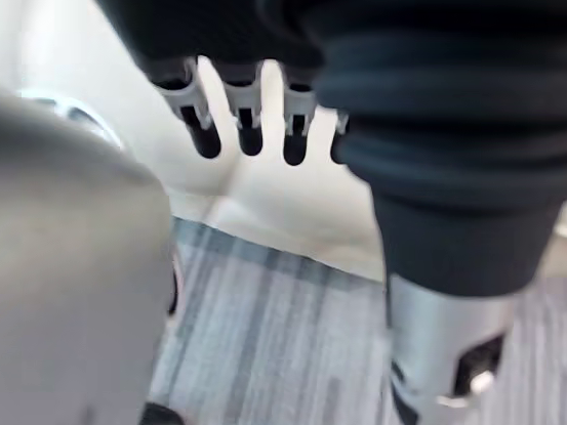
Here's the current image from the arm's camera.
1. Distance from camera: which is greater, the cream sofa at pixel (294, 206) or the point at (280, 328)?
point at (280, 328)
2. the depth at the point at (349, 344)? Answer in m. Leave out the unit.
0.666
3. What's the range from the camera to the point at (221, 346)? Answer in m. Leave out the unit.
0.585
4. Find the depth of the point at (560, 189). Answer in m. Leave out the unit.
0.049
5. How far does the camera sit from the point at (416, 265)? Answer in m. Leave out the unit.
0.071
6. depth from camera for the point at (116, 250)
Answer in m. Leave out the unit.
0.162
7. If I'm looking through this camera, how far away is the point at (268, 287)? Answer in m. Leave out the unit.
0.642
8. Any idea how far the point at (416, 265) is from the cream sofa at pixel (294, 206)? Answer in m. Leave out the unit.
0.355
